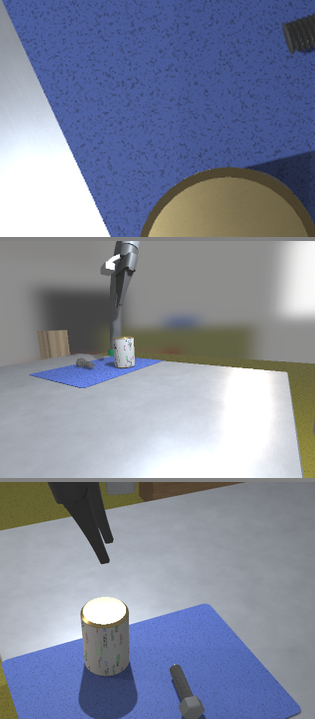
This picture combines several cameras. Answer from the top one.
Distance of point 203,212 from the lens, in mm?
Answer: 216 mm.
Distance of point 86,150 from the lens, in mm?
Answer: 345 mm.
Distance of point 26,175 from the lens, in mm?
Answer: 353 mm.
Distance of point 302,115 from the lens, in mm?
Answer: 318 mm.
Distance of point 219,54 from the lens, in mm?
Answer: 333 mm.
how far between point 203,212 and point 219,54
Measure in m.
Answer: 0.141 m.
